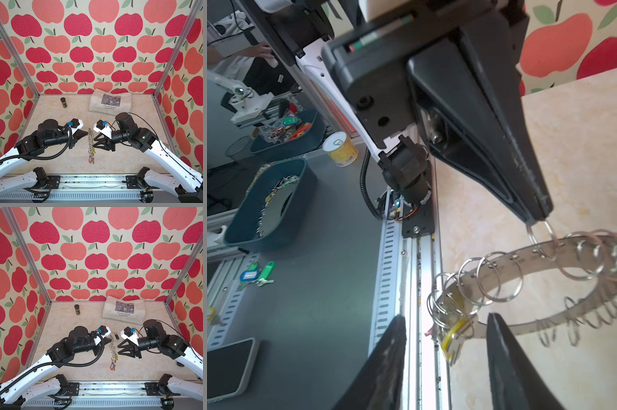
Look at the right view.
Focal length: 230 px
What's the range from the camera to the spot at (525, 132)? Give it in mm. I'd say 85 millimetres.
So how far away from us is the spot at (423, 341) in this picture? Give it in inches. That's 14.9 inches.
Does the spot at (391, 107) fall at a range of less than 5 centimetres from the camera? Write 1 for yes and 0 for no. 0
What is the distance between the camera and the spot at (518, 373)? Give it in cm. I'd estimate 6.1 centimetres.
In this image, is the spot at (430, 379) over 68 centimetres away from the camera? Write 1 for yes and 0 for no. 0
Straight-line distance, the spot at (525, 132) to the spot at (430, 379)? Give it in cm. ~37.4 centimetres
